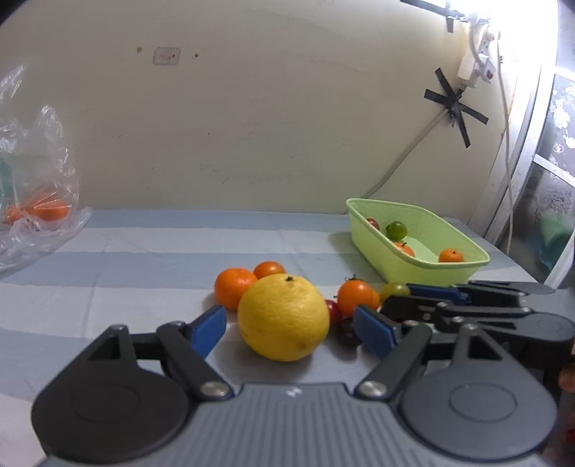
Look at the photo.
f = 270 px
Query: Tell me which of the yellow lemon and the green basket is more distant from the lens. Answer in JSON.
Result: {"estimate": "green basket"}
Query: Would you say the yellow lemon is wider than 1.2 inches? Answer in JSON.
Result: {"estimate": true}
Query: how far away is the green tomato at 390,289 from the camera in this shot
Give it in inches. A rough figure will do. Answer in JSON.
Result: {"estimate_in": 8}
